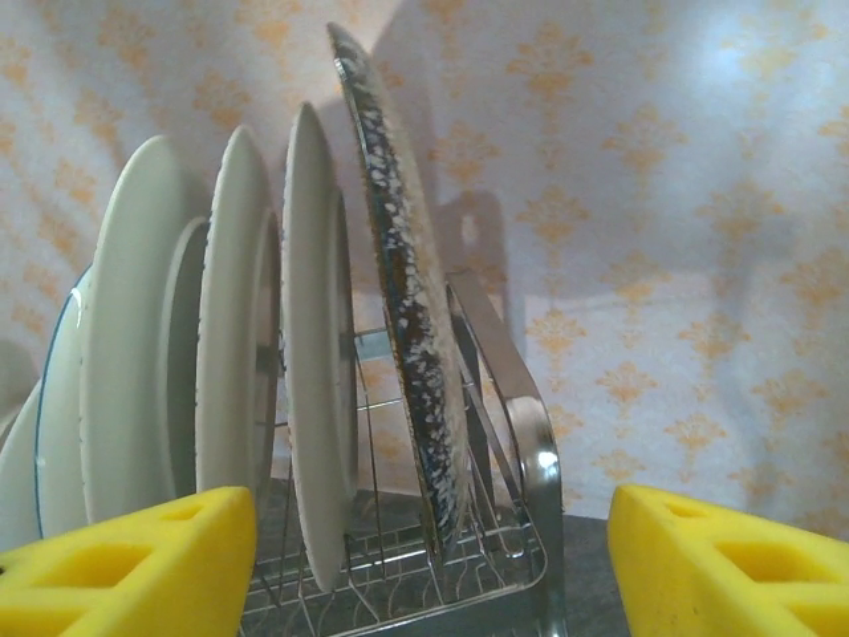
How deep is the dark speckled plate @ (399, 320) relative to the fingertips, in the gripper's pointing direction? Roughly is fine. 7 cm
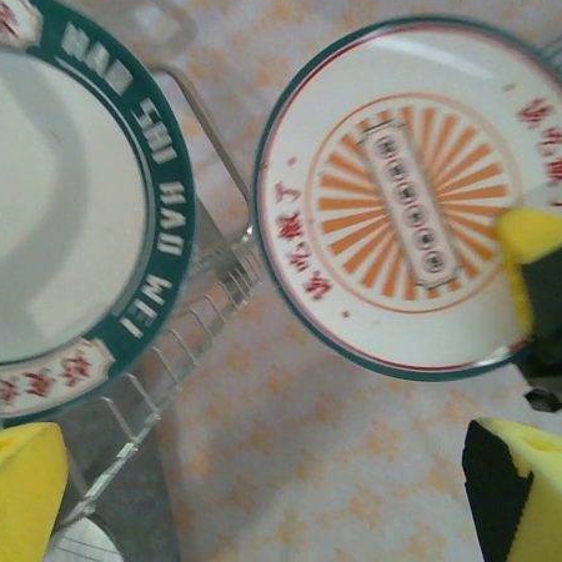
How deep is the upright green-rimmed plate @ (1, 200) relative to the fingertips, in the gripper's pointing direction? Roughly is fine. 13 cm
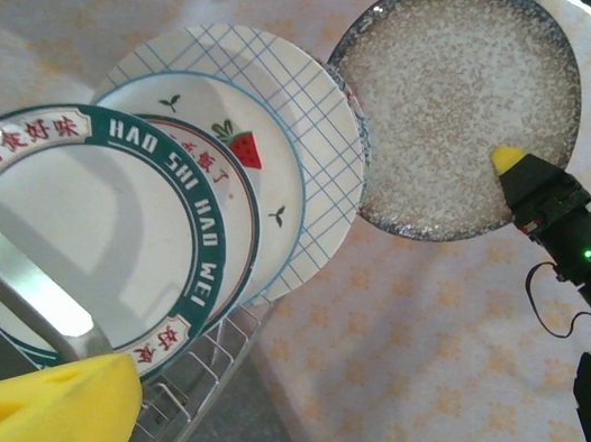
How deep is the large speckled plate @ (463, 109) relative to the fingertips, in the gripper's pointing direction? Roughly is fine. 40 cm
